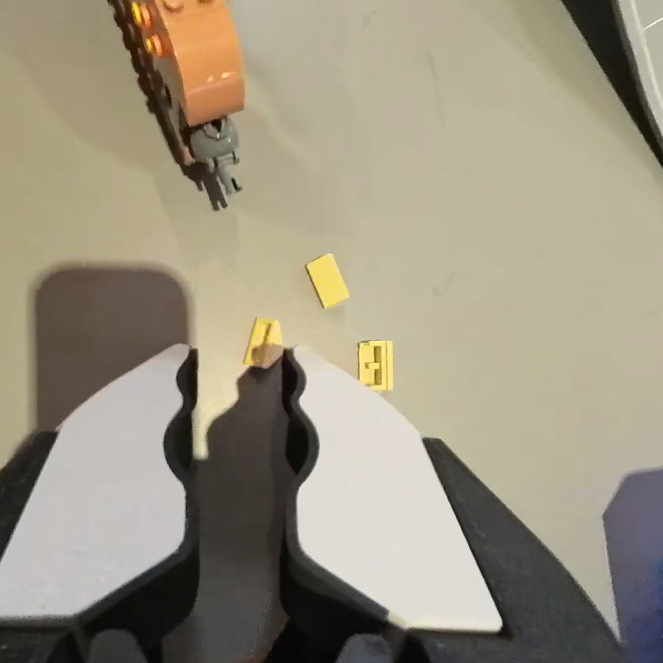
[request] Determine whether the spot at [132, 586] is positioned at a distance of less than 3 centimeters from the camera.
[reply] No
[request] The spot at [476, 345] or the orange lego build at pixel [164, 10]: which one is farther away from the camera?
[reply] The spot at [476, 345]
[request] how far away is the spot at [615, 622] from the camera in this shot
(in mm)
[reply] 179 millimeters
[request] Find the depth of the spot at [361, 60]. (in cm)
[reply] 18.6 centimeters
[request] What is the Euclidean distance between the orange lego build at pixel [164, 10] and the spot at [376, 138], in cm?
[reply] 8.5 centimeters
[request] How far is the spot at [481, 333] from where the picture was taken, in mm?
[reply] 182 millimeters
